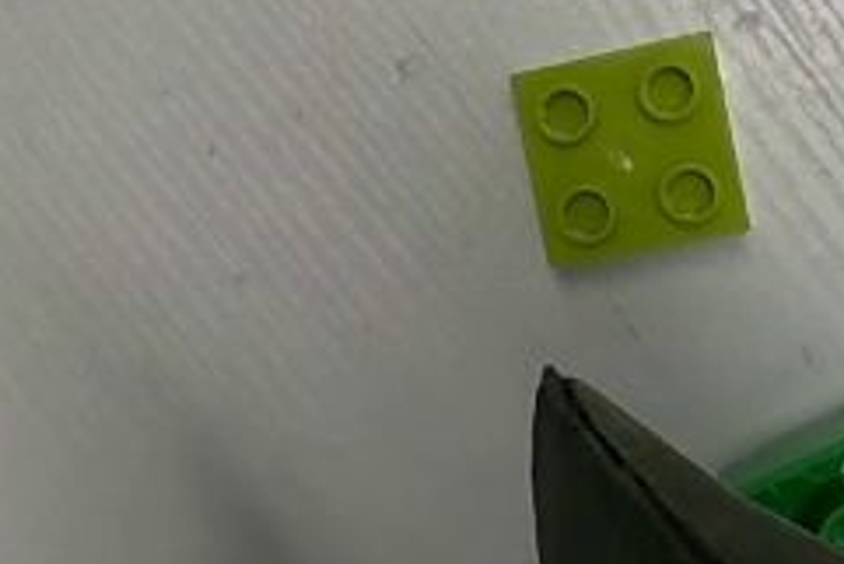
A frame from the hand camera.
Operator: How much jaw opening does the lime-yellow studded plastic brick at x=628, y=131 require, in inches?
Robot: About 1.2 inches.
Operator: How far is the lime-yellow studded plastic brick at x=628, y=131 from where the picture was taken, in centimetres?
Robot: Estimated at 21.3 centimetres.
